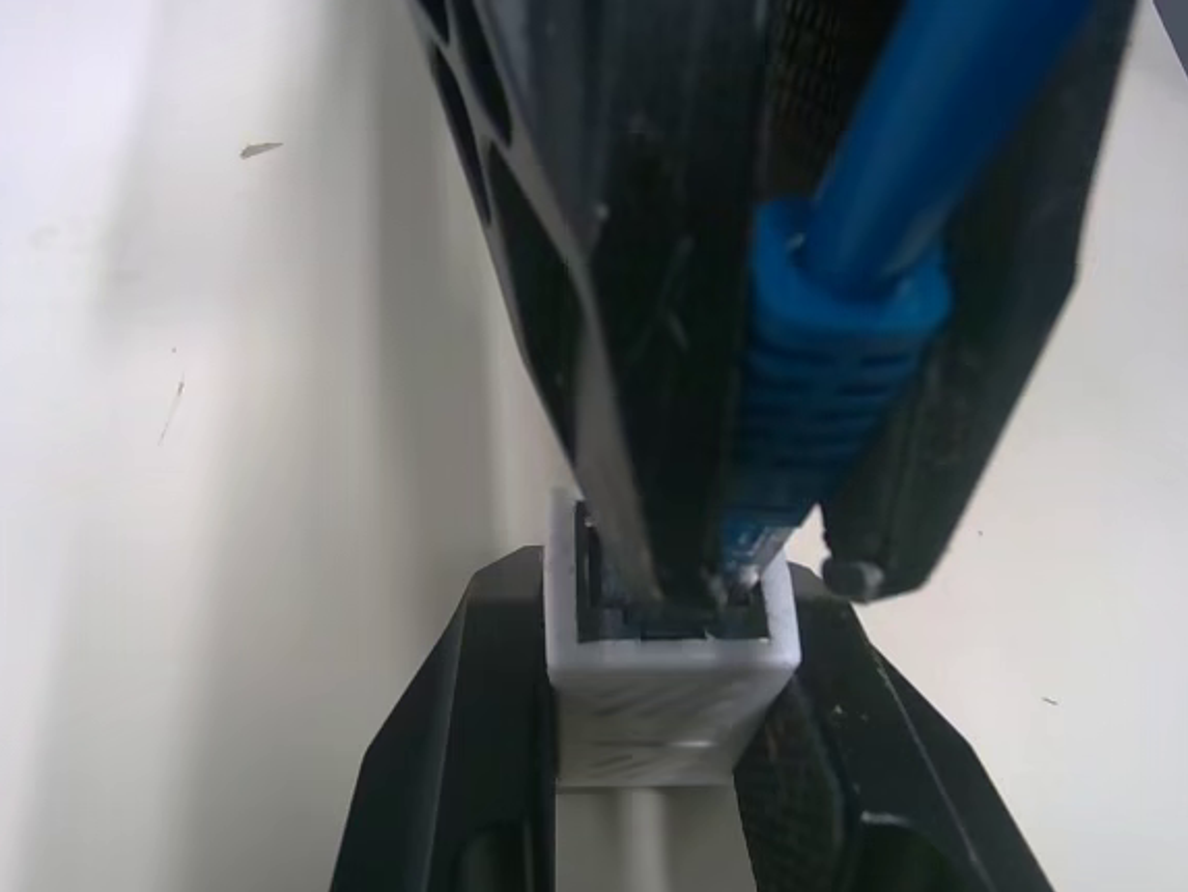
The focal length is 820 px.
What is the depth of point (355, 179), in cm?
14.0
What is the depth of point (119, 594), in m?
0.10
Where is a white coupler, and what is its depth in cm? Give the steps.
Position in the image: (670, 695)
Endpoints: (546, 640), (799, 640)
Apparent size = 799 − 546 = 253 px
Actual size ≈ 2.1 cm
Depth = focal length × actual size ÷ apparent size = 820 × 2.1 ÷ 253 = 6.8 cm
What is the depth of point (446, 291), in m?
0.13
